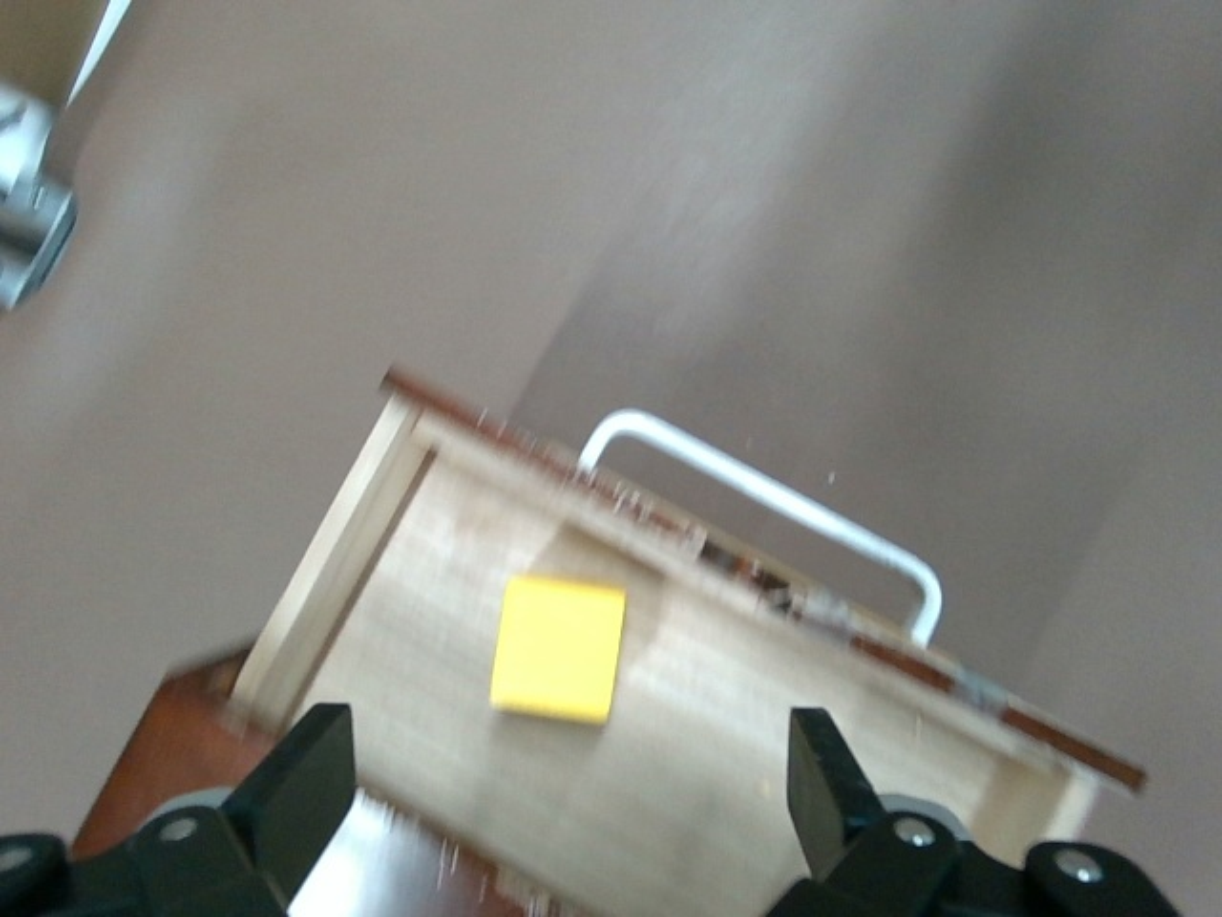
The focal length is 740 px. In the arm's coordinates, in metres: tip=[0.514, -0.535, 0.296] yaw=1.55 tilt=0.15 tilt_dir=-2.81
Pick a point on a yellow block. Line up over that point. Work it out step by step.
Yellow block: at (558, 644)
Going straight down, the gripper lands at: (610, 639)
Error right in the picture ~ -0.021 m
Error up in the picture ~ -0.001 m
Picture right, in the arm's axes = (cos(yaw), sin(yaw)) = (cos(1.55), sin(1.55)) = (0.021, 1.000)
Picture up, in the arm's axes = (-sin(yaw), cos(yaw)) = (-1.000, 0.021)
Move = error right * picture right + error up * picture up = -0.021 * (0.021, 1.000) + (-0.001) * (-1.000, 0.021) = (0.001, -0.021) m
Goal = tip + move = (0.514, -0.535) + (0.001, -0.021) = (0.515, -0.556) m
Distance to move = sqrt(0.001**2 + (-0.021)**2) = 0.021 m
Lined up to begin with (within 0.02 m)? 0.021 >= 0.02, so no
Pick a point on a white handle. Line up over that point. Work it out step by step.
White handle: at (739, 478)
Going straight down, the gripper lands at: (610, 639)
Error right in the picture ~ 0.072 m
Error up in the picture ~ 0.070 m
Picture right, in the arm's axes = (cos(yaw), sin(yaw)) = (cos(1.55), sin(1.55)) = (0.021, 1.000)
Picture up, in the arm's axes = (-sin(yaw), cos(yaw)) = (-1.000, 0.021)
Move = error right * picture right + error up * picture up = 0.072 * (0.021, 1.000) + 0.070 * (-1.000, 0.021) = (-0.068, 0.073) m
Goal = tip + move = (0.514, -0.535) + (-0.068, 0.073) = (0.446, -0.462) m
Distance to move = sqrt((-0.068)**2 + 0.073**2) = 0.100 m
Lined up to begin with (within 0.02 m)? 0.100 >= 0.02, so no
